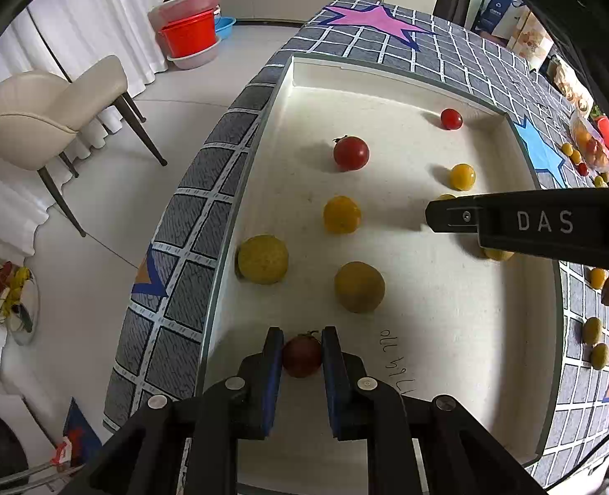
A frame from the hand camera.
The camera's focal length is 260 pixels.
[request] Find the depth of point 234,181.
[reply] 162 mm
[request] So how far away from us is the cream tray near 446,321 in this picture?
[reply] 128 mm
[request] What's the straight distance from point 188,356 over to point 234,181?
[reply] 113 mm
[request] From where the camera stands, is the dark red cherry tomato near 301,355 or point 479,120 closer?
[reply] the dark red cherry tomato near 301,355
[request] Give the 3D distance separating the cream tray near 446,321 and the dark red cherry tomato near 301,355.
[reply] 87 mm
